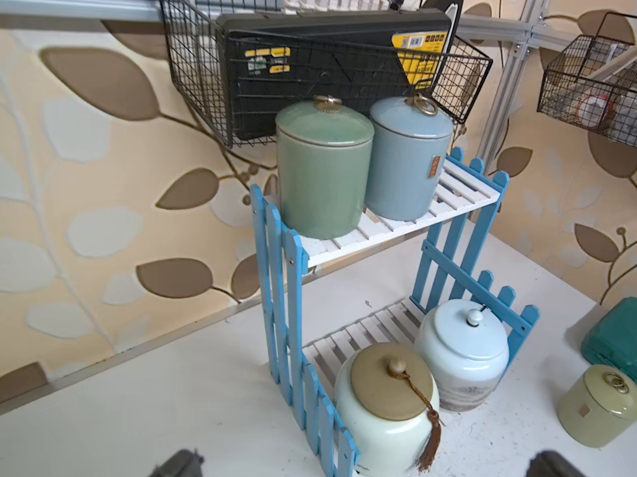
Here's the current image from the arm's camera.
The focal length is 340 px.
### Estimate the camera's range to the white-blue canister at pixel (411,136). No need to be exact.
The depth is 29 centimeters.

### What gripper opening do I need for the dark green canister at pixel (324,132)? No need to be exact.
7 centimeters

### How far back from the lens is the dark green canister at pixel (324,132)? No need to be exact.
Somewhere near 25 centimeters.

